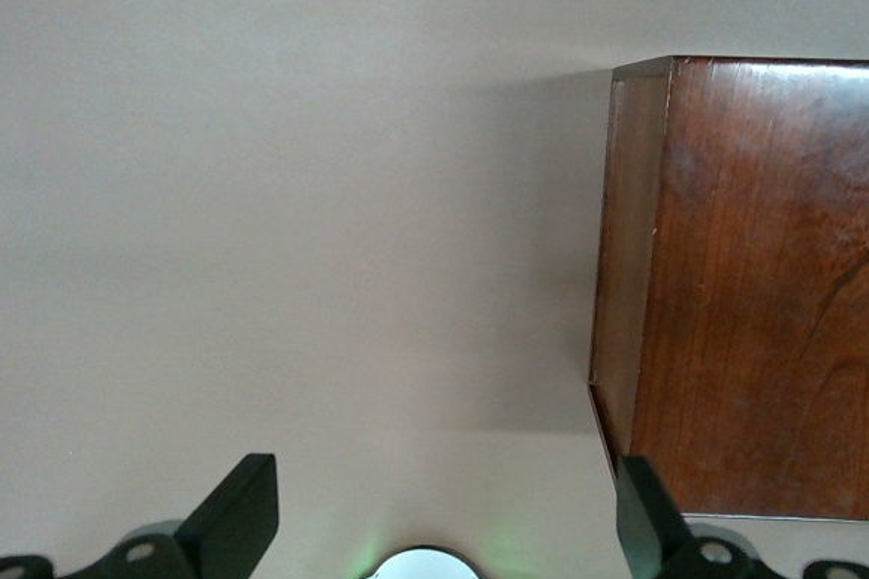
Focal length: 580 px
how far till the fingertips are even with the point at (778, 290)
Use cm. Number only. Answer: 24.1
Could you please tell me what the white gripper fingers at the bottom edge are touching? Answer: The gripper fingers are black, not white.
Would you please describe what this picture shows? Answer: A plain, light greyish-beige surface with a glossy brown wood-grained object on the right, and two dark gripper fingers and a rounded white shape along the bottom edge.
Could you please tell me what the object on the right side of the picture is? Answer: A wooden cabinet or box-like piece
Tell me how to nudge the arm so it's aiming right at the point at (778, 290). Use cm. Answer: right: 21.5 and up: 2.4
